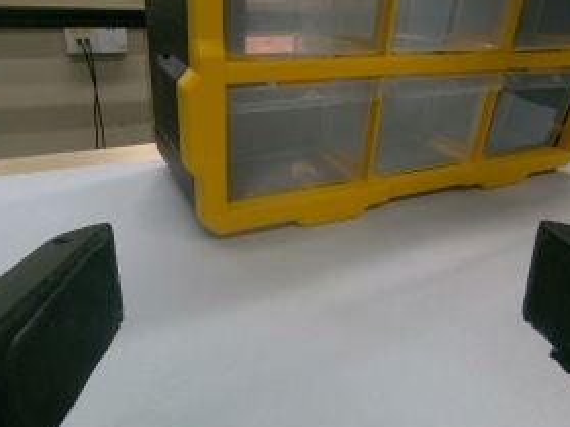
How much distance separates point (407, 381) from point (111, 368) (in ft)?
0.469

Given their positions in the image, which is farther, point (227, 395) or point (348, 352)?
point (348, 352)

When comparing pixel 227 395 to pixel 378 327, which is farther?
pixel 378 327

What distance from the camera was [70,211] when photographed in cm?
33.8

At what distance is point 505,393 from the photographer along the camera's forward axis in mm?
212

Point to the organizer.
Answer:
(397, 99)

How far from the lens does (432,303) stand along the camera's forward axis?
26.7 cm

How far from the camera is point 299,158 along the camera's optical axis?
0.324 metres

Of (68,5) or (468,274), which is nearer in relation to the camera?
(468,274)

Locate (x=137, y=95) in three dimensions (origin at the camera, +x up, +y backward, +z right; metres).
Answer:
(0.443, -1.646, -0.551)

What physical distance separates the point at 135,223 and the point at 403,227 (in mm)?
203

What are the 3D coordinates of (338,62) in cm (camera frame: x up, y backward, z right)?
(9.9, -29.0, 3.4)

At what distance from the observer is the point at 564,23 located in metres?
0.386

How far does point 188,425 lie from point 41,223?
20.9 cm

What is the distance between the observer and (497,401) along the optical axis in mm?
207

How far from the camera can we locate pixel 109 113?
1.632m

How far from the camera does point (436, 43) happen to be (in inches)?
13.10

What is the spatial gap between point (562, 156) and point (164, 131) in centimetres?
38.6
